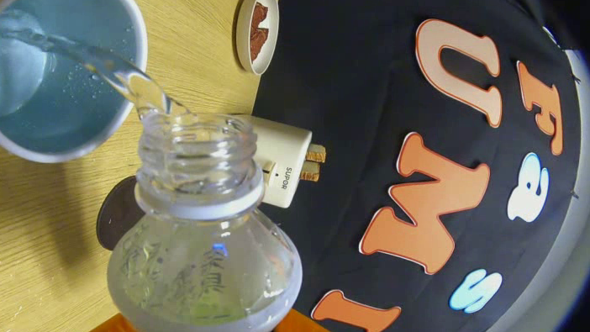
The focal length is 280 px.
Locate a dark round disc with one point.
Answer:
(116,212)

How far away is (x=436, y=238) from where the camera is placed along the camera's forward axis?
0.644m

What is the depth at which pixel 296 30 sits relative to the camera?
636mm

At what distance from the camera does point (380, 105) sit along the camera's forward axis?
2.079ft

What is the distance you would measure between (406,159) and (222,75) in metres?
0.468

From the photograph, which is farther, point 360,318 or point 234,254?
point 360,318

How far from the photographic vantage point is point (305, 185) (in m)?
0.674

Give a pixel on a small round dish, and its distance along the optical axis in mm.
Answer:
[257, 29], 448 mm

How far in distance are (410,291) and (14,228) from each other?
2.819 ft

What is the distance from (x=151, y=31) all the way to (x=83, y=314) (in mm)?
398

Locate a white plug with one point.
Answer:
[286, 161]

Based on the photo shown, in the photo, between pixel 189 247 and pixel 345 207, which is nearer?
pixel 189 247

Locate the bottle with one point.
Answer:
(203, 266)

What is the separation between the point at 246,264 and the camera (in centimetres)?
7.5

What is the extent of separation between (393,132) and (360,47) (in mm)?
248

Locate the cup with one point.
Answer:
(48,69)

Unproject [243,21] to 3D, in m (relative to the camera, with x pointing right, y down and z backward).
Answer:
(-0.059, -0.252, -0.360)

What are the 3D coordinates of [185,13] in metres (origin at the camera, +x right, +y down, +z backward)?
(-0.107, -0.204, -0.253)

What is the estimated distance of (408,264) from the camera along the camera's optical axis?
662mm

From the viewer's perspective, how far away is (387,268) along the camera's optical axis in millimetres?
670

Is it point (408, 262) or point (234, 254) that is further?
point (408, 262)

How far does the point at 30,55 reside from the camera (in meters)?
0.095
